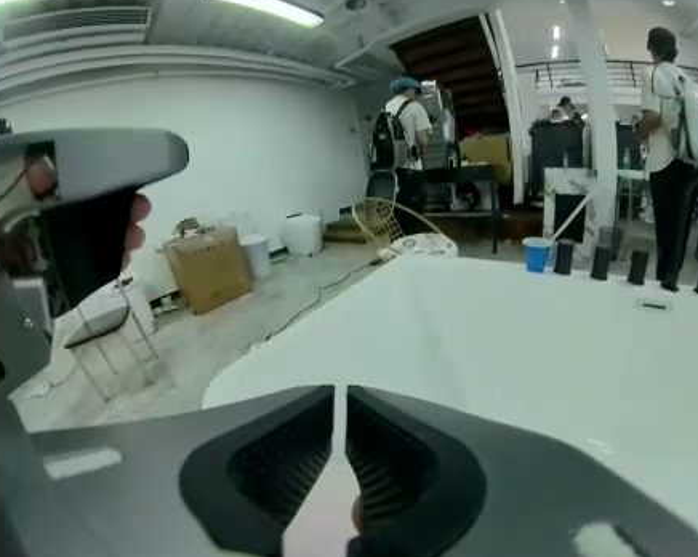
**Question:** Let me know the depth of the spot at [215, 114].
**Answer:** about 225.6 centimetres

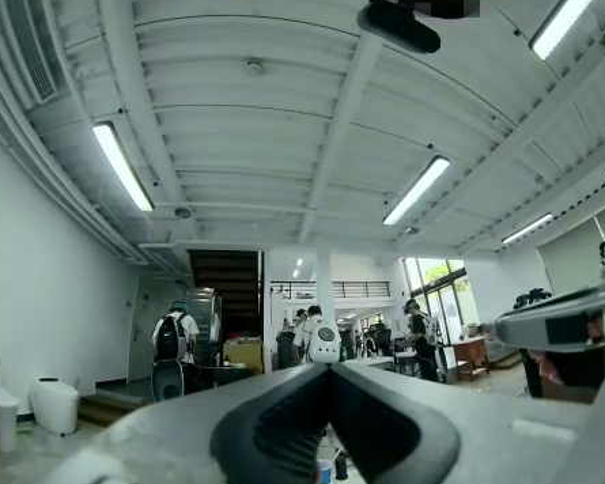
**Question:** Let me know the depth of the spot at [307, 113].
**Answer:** about 163.0 centimetres

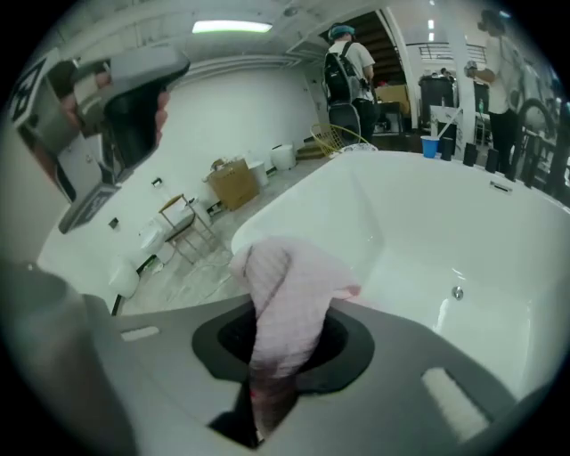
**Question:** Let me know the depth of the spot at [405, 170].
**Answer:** about 41.8 centimetres

